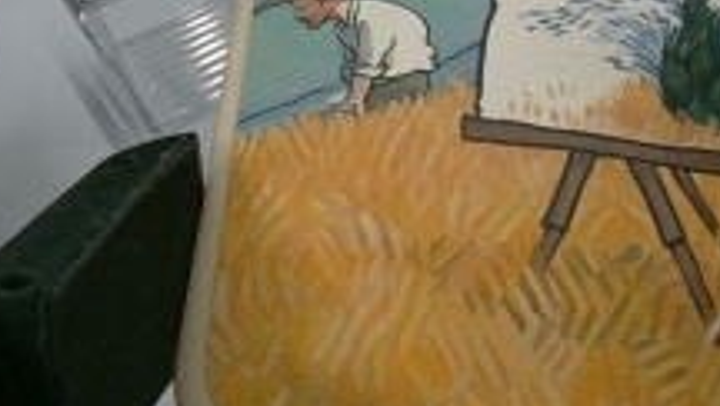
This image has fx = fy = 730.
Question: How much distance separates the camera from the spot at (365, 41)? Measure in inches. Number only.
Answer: 3.7

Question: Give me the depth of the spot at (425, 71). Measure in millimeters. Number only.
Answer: 91

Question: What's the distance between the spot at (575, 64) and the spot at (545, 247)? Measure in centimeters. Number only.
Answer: 2.4

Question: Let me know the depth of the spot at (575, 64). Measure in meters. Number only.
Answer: 0.087

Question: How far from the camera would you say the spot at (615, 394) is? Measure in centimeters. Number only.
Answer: 7.6

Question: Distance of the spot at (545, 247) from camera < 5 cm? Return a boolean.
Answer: False

